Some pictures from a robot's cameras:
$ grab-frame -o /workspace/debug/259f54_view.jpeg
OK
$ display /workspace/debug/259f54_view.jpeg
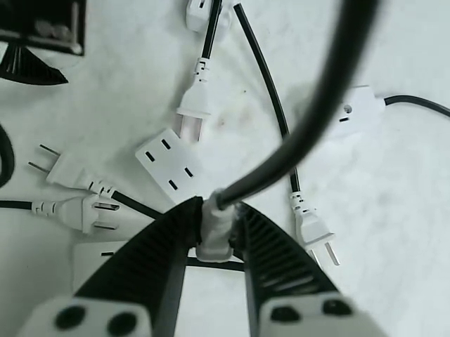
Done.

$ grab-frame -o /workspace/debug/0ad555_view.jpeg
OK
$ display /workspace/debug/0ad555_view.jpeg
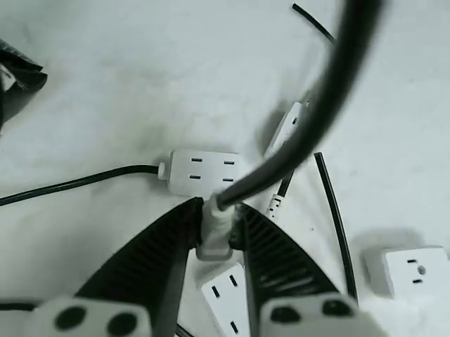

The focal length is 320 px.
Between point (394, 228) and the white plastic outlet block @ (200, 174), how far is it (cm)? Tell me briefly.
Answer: Looks like 14.5cm.
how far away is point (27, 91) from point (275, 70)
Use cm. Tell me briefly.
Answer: Approximately 18.5cm.
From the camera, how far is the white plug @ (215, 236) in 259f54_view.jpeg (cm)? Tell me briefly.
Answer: The depth is 12.4cm.
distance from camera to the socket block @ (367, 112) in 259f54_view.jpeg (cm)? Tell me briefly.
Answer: Estimated at 20.7cm.
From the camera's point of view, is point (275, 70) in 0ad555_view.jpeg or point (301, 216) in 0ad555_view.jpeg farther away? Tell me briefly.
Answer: Point (275, 70) in 0ad555_view.jpeg sits farther back.
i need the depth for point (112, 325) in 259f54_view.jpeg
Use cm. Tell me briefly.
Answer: Depth: 7.1cm.
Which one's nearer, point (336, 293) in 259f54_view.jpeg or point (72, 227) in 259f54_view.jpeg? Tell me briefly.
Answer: That's point (336, 293) in 259f54_view.jpeg.
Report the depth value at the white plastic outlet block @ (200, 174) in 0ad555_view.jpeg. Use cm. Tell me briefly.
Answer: It's about 22.8cm away.
